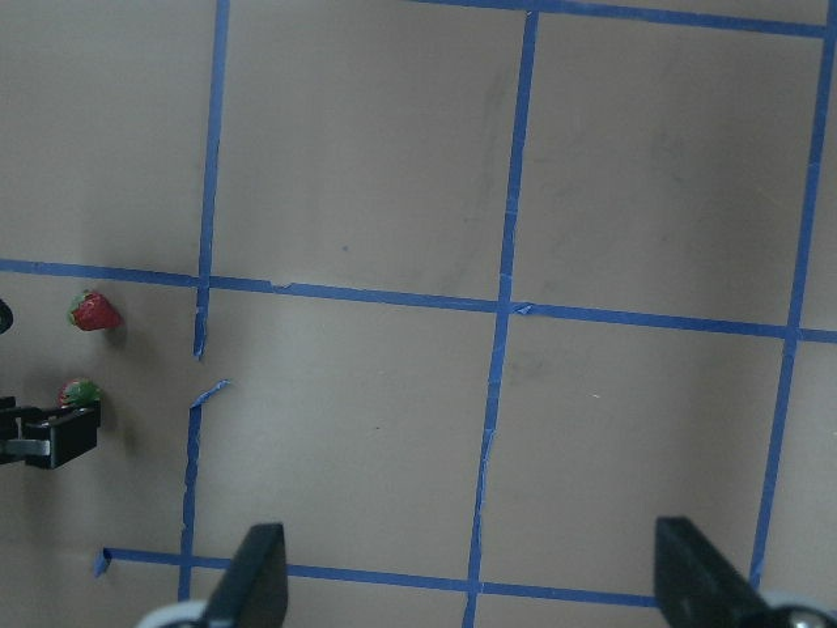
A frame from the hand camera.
The lateral shift required before the jaws line up with the strawberry at 92,313 is 0.268 m left.
Counting only the direction the gripper points, the strawberry at 92,313 is ahead of the jaw tips by 0.308 m.
